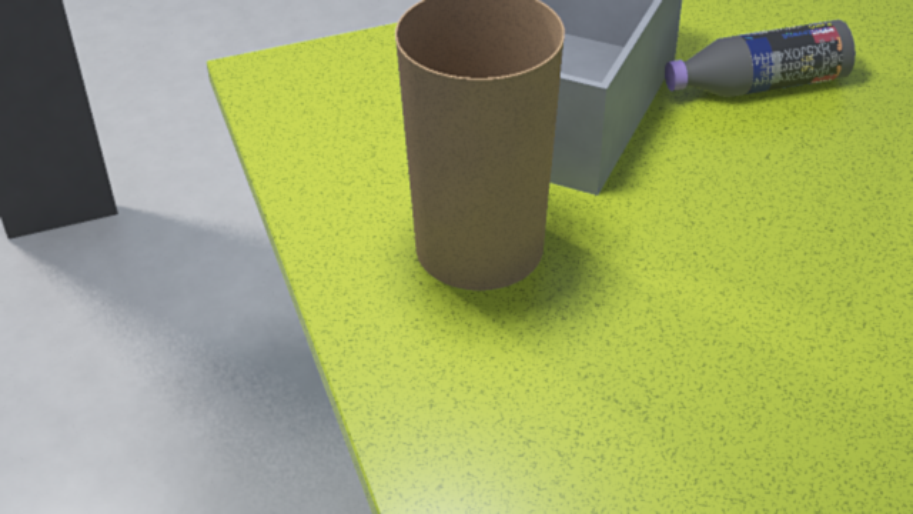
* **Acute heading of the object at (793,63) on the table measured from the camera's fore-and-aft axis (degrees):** 76 degrees
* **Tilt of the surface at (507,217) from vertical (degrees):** 2 degrees
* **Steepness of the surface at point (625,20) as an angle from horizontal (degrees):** 90 degrees
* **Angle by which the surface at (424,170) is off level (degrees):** 88 degrees
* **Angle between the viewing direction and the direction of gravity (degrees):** 48 degrees
